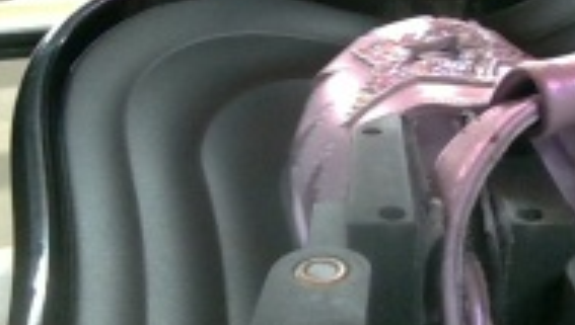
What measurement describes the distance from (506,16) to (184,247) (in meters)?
0.149

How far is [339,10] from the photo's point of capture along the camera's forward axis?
238 millimetres

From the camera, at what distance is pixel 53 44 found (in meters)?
0.228

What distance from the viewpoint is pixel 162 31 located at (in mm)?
237

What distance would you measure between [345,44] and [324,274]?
0.167 metres

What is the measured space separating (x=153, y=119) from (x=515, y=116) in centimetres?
14.3

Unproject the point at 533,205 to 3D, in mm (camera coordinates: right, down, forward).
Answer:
(31, 5, 79)

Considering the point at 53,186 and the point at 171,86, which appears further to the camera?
the point at 171,86

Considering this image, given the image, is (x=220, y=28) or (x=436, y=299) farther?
(x=220, y=28)

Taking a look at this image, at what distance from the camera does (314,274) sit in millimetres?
72

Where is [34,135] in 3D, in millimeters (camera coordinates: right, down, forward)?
(-72, -8, 200)

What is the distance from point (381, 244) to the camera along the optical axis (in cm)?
7.7

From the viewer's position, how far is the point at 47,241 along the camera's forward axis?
175 millimetres

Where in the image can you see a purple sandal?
[488, 205]

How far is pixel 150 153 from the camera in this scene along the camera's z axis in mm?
202

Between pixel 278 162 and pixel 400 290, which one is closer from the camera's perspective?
pixel 400 290

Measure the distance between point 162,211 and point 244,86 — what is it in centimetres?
5.2

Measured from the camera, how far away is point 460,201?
0.085 metres
